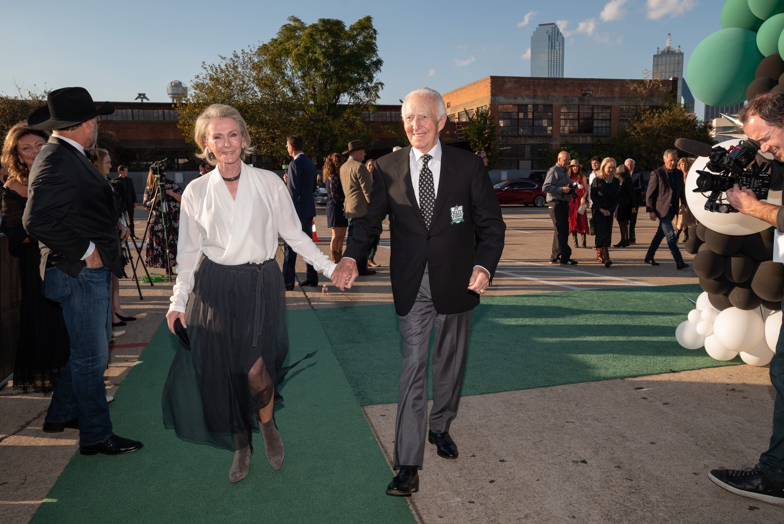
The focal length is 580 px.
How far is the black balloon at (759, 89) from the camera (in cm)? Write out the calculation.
Edges: (745, 96), (777, 80)
Physical span ≈ 25.7 cm
Span in the image = √((777 − 745)² + (96 − 80)²) = 36 px
Depth = focal length × physical span ÷ span in the image = 580 × 25.7 ÷ 36 = 414.1 cm
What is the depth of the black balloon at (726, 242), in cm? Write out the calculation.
Edges: (704, 236), (742, 245)
Physical span ≈ 31.3 cm
Span in the image = √((742 − 704)² + (245 − 236)²) = 39 px
Depth = focal length × physical span ÷ span in the image = 580 × 31.3 ÷ 39 = 465.5 cm
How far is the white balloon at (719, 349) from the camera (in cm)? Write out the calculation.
Edges: (705, 337), (732, 359)
Physical span ≈ 29.7 cm
Span in the image = √((732 − 705)² + (359 − 337)²) = 35 px
Depth = focal length × physical span ÷ span in the image = 580 × 29.7 ÷ 35 = 492.2 cm
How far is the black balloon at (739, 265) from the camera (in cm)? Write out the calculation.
Edges: (724, 267), (754, 267)
Physical span ≈ 24.0 cm
Span in the image = 754 − 724 = 30 px
Depth = focal length × physical span ÷ span in the image = 580 × 24.0 ÷ 30 = 464.0 cm
